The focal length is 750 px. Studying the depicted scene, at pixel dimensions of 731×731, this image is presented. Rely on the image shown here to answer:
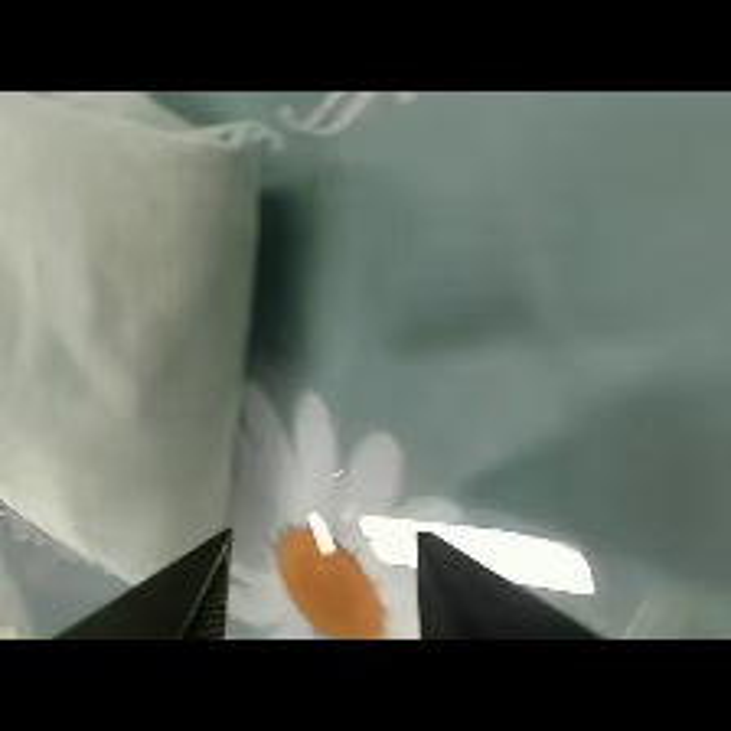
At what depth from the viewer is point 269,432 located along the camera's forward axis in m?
0.224

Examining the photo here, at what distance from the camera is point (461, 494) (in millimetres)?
181

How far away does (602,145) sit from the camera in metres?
0.128

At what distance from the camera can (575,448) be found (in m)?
0.154

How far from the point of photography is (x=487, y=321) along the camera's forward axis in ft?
0.512

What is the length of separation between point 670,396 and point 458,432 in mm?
49

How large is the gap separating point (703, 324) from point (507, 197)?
1.65 inches

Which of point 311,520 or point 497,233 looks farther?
point 311,520

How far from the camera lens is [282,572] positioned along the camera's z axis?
0.251 m

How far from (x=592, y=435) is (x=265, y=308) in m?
0.093

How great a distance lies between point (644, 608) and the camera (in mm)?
158

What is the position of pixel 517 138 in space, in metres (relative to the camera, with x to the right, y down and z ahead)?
(0.037, -0.049, 0.137)

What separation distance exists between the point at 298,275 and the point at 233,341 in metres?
0.033

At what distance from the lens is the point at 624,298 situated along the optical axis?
13.5cm

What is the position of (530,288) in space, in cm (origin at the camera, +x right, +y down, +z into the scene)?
(4.2, -2.3, 14.6)

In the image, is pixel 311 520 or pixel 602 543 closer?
pixel 602 543

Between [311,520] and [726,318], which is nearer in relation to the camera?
[726,318]

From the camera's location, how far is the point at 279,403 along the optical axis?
21.6 cm

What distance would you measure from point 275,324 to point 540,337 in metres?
0.078

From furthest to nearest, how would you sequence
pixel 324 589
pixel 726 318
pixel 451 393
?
1. pixel 324 589
2. pixel 451 393
3. pixel 726 318

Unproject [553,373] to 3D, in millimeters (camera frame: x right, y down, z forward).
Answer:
(47, -7, 150)

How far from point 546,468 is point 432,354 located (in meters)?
0.035

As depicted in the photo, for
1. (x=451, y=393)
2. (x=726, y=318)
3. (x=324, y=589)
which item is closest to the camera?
(x=726, y=318)
